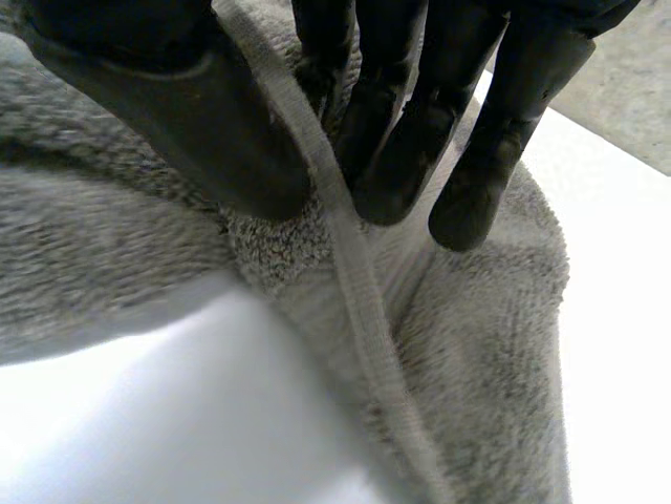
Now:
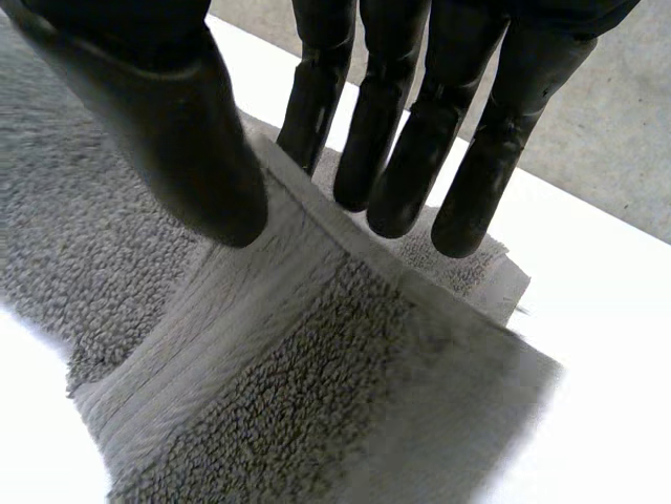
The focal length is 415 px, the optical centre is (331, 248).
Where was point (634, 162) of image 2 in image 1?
out of view
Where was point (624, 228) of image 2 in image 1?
out of view
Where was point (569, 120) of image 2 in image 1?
out of view
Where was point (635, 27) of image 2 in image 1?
out of view
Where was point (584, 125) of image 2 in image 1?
out of view
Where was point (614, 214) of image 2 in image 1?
out of view
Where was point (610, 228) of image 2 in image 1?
out of view
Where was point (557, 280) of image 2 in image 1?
out of view
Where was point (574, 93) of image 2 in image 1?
out of view
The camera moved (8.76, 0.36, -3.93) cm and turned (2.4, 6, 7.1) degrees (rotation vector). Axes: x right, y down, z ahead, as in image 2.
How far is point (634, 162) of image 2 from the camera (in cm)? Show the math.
Match in image 1: out of view, so can't triangulate
Estimated depth ~ 53.0 cm
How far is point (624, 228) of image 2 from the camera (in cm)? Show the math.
Match in image 1: out of view, so can't triangulate
Estimated depth ~ 53.0 cm
